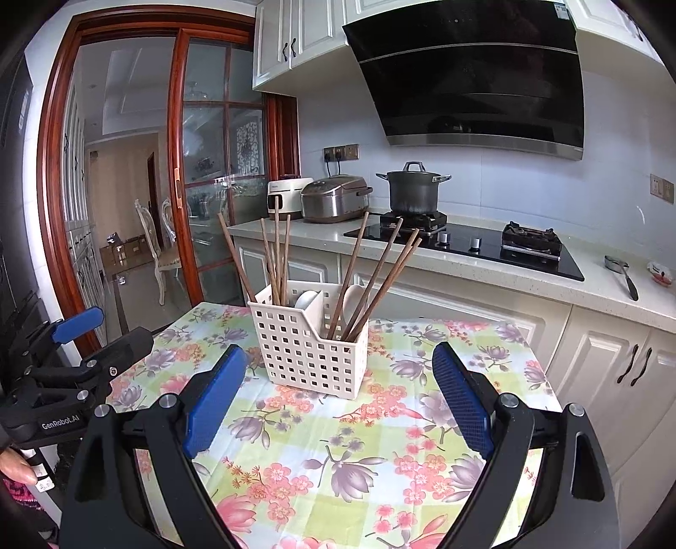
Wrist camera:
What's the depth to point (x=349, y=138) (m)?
Point (x=349, y=138) sits about 1.345 m away.

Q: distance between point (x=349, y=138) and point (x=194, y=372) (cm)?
Around 139.8 cm, point to point.

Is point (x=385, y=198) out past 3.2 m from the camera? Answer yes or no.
No

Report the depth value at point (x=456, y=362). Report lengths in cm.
10.0 cm.

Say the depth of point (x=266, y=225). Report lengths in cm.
Maybe 129.5 cm.

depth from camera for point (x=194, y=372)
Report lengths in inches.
That's 15.7 in.

